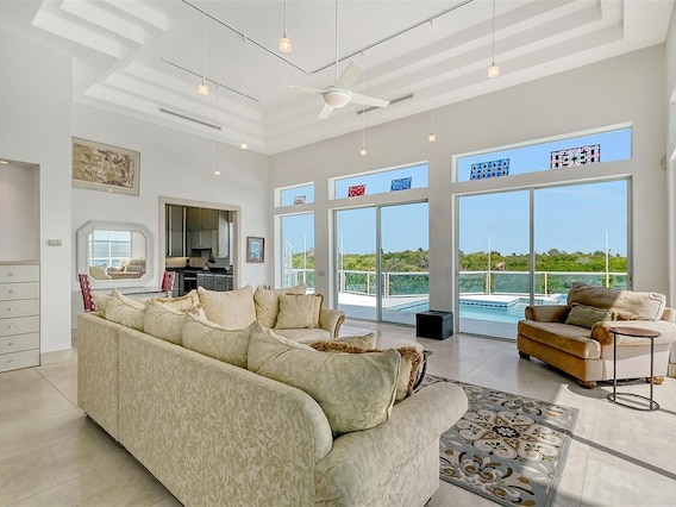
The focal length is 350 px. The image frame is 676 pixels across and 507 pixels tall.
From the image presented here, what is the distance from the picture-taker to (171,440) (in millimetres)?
1869

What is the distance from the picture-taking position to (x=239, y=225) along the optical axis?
786cm

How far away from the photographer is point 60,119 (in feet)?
14.9

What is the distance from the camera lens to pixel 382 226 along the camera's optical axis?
6763 mm

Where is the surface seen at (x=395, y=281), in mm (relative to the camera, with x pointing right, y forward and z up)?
(1118, 6651, -535)

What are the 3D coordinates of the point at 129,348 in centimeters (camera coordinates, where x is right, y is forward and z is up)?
(-133, 229, -60)

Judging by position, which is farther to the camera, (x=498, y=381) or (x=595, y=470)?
(x=498, y=381)

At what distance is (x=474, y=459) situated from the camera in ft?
7.17

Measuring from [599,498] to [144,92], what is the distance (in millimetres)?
7393

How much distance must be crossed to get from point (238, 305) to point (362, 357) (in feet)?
9.73

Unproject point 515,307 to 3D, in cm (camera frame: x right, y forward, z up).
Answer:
(274, 525, -83)

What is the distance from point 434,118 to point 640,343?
422 centimetres

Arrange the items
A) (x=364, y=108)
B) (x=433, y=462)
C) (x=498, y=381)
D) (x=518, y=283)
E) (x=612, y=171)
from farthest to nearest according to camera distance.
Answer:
(x=364, y=108), (x=518, y=283), (x=612, y=171), (x=498, y=381), (x=433, y=462)

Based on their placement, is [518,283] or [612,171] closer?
[612,171]

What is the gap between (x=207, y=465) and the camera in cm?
162

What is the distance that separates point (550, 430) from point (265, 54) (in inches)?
220

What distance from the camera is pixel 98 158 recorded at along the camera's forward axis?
589 centimetres

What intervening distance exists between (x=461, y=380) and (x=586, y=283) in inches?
91.8

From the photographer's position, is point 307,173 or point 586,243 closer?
point 586,243

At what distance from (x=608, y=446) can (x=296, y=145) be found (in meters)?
7.15

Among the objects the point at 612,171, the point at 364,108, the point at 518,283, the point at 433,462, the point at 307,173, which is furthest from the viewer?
the point at 307,173

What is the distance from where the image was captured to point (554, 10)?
3.92 metres

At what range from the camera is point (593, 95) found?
435 centimetres
